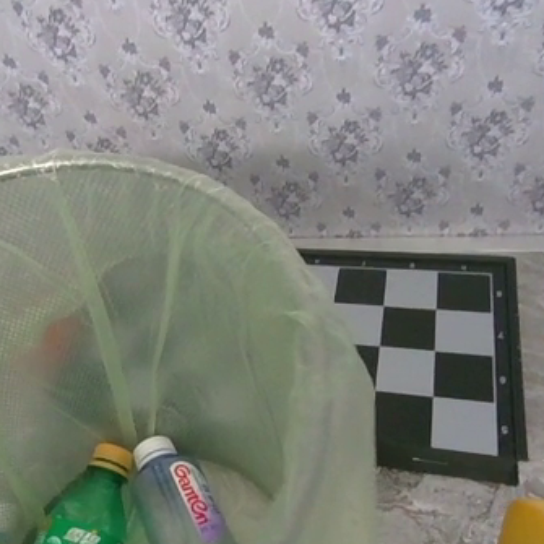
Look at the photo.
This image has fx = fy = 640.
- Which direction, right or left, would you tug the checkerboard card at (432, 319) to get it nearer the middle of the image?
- left
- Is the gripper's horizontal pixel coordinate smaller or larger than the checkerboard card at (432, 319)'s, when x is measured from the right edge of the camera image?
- larger
